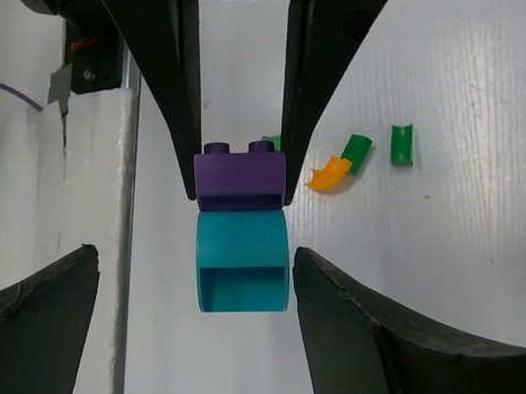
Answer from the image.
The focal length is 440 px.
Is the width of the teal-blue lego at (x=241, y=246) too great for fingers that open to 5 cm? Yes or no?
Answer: no
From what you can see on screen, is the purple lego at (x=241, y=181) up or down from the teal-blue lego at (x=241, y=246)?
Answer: up
